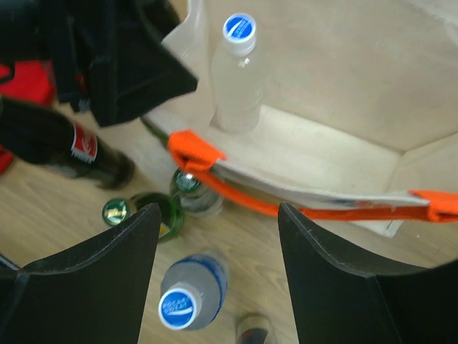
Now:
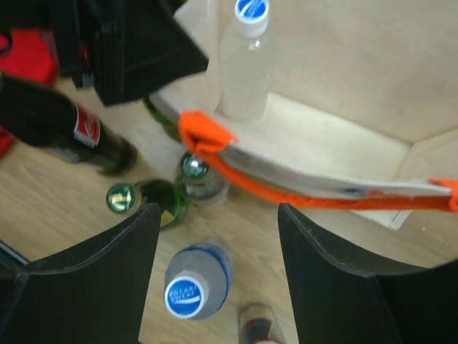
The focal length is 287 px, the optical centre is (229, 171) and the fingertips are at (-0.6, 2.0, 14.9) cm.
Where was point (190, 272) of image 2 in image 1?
[184, 284]
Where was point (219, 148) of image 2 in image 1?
[207, 166]
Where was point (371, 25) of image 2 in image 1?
[355, 42]
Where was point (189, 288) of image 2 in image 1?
[182, 300]
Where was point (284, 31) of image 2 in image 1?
[272, 47]
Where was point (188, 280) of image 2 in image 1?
[181, 291]
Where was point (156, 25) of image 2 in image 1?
[146, 52]
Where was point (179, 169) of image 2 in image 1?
[172, 183]
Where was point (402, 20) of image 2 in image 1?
[384, 37]
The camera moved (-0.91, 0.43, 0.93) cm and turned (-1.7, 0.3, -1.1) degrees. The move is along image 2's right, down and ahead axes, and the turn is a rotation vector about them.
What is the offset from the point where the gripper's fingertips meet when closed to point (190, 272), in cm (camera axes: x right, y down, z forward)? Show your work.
Match in image 1: (184, 284)
Lens distortion: small
Without the rotation = (184, 284) rotated by (1.7, -0.3, 1.1) degrees = (181, 273)
Disparity in x = 181 - 190 = -9 px, too small to triangulate
Depth: about 22.2 cm
Right of the camera = (x - centre x) * depth / focal length = (190 - 229) * 22.2 / 287 = -3.0 cm
Down from the camera = (y - centre y) * depth / focal length = (272 - 171) * 22.2 / 287 = 7.8 cm
From the fingertips = (right, down, depth) - fingertips = (-3.0, 7.8, 22.2) - (-0.6, 2.0, 14.9) = (-2.4, 5.8, 7.3) cm
If I closed now, would that point be between the fingertips? no
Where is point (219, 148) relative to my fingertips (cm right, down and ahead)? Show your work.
Match in image 1: (207, 166)
Lens distortion: small
Without the rotation = (207, 166) rotated by (1.7, -0.3, 1.1) degrees = (206, 157)
Disparity in x = 206 - 219 = -13 px
Pixels from centre = 206 - 229 = -23 px
Depth = (focal length * move right - pixels from centre * move ahead) / disparity = (287 * (-0.91) - (-23) * 0.93) / (-13) = (-261.17 - (-21.39)) / (-13) = -239.78 / (-13) = 18.4 cm
Right of the camera = (x - centre x) * depth / focal length = (219 - 229) * 18.4 / 287 = -0.6 cm
Down from the camera = (y - centre y) * depth / focal length = (148 - 171) * 18.4 / 287 = -1.5 cm
From the fingertips = (right, down, depth) - fingertips = (-0.6, -1.5, 18.4) - (-0.6, 2.0, 14.9) = (0.0, -3.5, 3.5) cm
If I closed now, would that point be between the fingertips? no
